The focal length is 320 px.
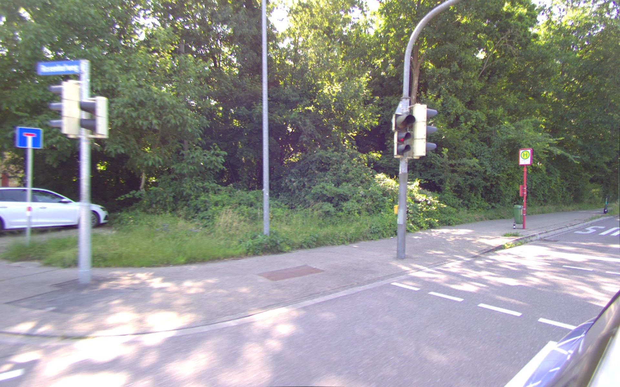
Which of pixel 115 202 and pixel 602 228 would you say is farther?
pixel 115 202

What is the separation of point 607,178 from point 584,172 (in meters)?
6.54

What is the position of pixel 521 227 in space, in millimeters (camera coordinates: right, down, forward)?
(8503, 1416, 12642)

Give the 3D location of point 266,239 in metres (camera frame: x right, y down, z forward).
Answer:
(-0.99, 1.21, 8.08)

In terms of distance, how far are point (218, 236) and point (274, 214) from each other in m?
2.32

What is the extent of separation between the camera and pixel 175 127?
12309 millimetres

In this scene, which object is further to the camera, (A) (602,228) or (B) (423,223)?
(A) (602,228)

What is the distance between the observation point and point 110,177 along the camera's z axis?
19.4 meters

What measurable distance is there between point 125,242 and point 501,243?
9745 millimetres

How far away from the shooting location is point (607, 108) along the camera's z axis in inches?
915

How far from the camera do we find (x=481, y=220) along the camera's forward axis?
15.5 metres

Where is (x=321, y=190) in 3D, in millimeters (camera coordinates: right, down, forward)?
(630, 43, 13200)

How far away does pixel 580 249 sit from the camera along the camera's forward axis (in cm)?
862

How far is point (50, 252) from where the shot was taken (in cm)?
674

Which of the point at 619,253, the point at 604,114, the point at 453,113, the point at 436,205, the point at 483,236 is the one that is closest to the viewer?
the point at 619,253

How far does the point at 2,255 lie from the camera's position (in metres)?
6.87

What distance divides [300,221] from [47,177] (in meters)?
13.7

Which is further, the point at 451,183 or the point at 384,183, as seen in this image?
the point at 451,183

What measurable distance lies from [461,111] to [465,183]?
375 centimetres

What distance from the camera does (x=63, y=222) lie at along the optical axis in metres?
10.9

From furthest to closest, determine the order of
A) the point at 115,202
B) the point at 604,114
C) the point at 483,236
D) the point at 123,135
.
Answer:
1. the point at 604,114
2. the point at 115,202
3. the point at 123,135
4. the point at 483,236

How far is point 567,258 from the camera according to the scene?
24.4 ft

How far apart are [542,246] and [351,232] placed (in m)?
5.45
